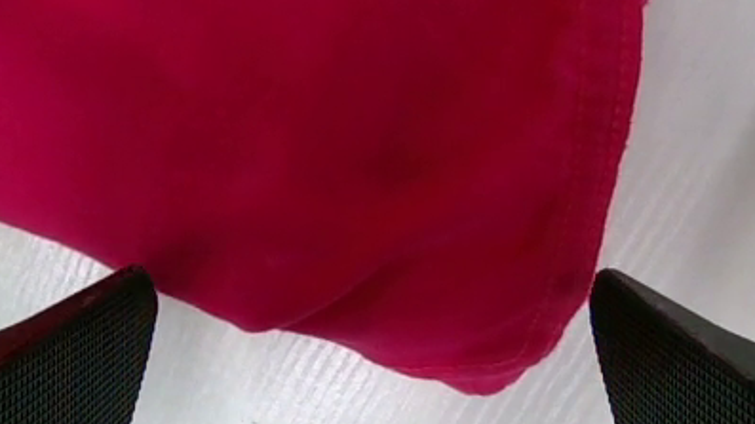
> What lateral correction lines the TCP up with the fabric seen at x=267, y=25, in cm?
left: 1.8 cm
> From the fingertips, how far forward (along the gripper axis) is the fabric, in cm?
3.0 cm
